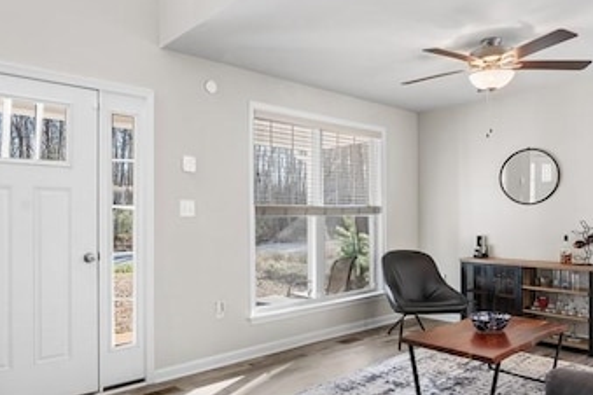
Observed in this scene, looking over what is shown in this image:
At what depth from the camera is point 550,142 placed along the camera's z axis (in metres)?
4.91

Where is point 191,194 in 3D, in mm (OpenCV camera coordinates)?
(-837, -17, 3767)

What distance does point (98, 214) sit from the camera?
327 centimetres

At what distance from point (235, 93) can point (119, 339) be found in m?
2.17

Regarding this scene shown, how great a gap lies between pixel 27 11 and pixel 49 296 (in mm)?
1829

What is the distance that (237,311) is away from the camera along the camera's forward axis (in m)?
4.04

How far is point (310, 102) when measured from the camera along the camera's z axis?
15.6ft

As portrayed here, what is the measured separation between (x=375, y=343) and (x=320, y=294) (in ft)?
2.28

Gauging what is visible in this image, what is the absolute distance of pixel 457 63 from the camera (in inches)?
162

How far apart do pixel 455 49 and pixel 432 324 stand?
3.02 metres

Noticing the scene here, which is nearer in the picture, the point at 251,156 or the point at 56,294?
the point at 56,294

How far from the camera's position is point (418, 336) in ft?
10.5

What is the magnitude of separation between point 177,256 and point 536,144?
3.68m

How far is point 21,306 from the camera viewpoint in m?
2.93

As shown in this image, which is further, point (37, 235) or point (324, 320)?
point (324, 320)

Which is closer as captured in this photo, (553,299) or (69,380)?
(69,380)

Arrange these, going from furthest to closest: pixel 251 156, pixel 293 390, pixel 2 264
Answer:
pixel 251 156, pixel 293 390, pixel 2 264

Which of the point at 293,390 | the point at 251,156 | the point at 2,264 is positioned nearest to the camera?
the point at 2,264

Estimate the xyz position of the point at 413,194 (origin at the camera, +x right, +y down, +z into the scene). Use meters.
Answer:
(1.38, -0.02, 5.91)

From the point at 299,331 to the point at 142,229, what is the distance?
188 cm

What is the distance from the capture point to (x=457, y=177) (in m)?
5.60

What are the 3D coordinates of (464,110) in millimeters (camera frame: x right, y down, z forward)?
(1844, -953, 5542)

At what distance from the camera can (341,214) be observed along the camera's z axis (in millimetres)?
5121
